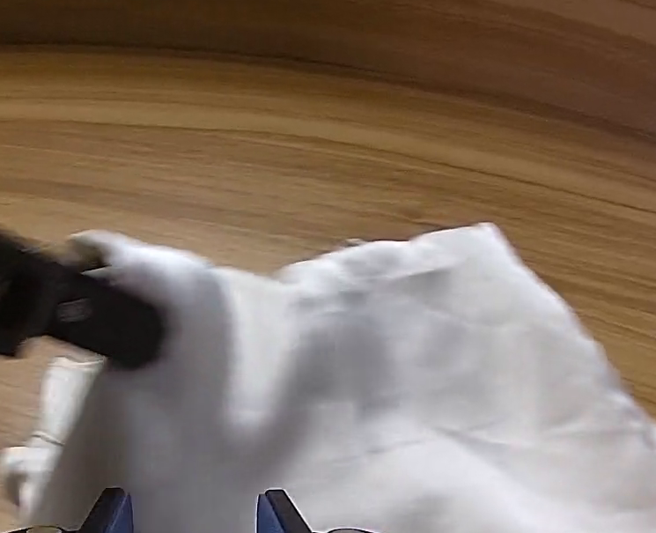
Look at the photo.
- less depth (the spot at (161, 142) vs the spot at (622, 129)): the spot at (161, 142)
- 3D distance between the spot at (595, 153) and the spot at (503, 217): 13.0 centimetres
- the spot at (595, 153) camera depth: 47.3 centimetres
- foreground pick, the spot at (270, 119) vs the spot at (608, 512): the spot at (608, 512)
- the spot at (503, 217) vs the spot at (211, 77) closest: the spot at (503, 217)
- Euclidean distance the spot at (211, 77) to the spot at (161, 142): 9.9 centimetres
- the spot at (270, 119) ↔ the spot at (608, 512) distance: 33.9 centimetres
